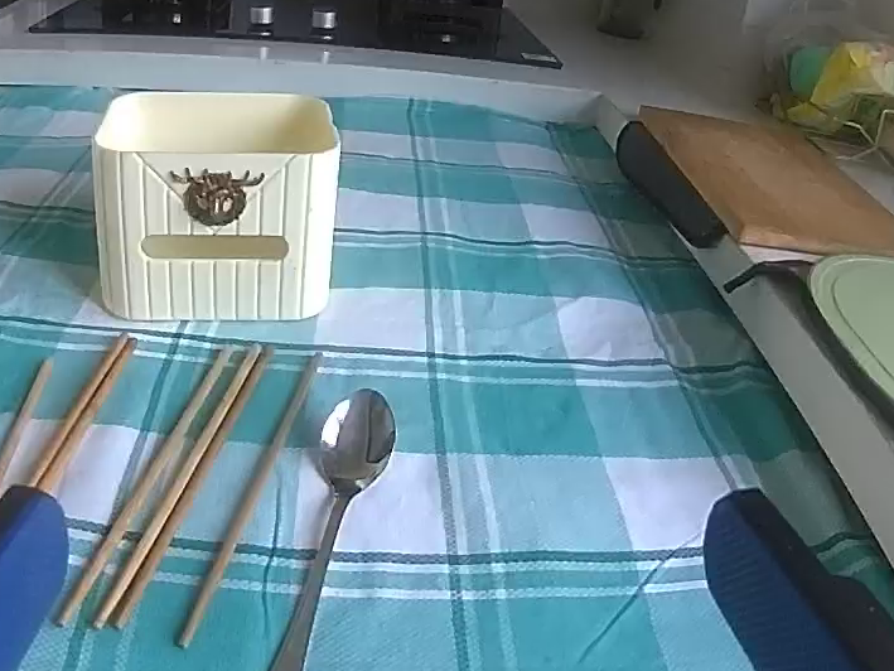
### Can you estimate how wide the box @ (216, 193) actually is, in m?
roughly 0.156 m

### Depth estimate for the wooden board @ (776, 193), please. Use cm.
63.9 cm or so.

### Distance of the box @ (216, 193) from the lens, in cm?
Its depth is about 47.5 cm.

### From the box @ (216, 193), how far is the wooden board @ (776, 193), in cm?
Just about 49.0 cm.

